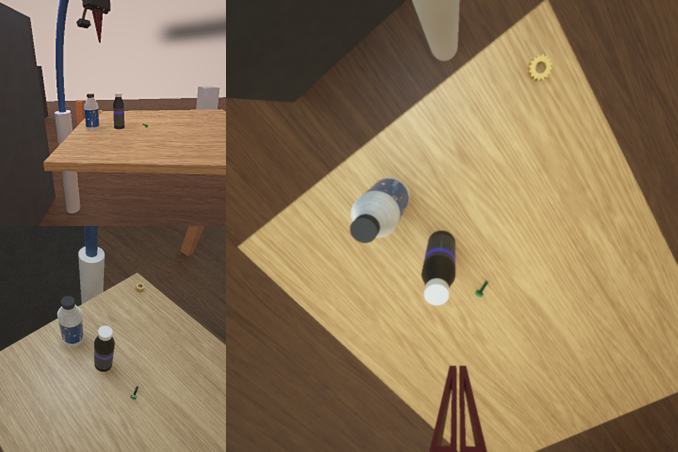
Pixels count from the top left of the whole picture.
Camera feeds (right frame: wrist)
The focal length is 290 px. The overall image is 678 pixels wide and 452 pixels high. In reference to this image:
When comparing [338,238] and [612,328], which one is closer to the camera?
[338,238]

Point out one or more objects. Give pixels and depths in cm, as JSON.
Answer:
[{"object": "bottle", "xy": [439, 267], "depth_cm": 37.1}, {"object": "bolt", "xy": [480, 291], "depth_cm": 50.9}, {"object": "gear", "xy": [545, 64], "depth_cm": 37.7}]

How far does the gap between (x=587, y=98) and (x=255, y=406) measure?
2.074 metres

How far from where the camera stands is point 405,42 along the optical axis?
93.7 centimetres

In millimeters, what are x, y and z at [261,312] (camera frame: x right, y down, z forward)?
(-890, 405, 1339)

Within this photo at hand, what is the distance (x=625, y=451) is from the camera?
5.503 feet

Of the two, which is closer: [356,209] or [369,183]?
[356,209]

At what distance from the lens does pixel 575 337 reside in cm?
55.7

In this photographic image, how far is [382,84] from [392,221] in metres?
0.812

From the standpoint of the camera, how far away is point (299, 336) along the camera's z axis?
138.9 cm

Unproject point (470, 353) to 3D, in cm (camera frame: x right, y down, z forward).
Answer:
(3.6, 25.6, 57.4)

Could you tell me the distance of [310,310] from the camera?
0.539 metres

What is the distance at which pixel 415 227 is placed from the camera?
0.475 metres

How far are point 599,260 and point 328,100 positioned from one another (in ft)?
3.249

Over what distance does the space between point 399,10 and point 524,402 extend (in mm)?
1145

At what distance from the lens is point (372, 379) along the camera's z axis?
1.485 meters

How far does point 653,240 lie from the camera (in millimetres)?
480

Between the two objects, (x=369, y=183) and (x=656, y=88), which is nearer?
(x=369, y=183)
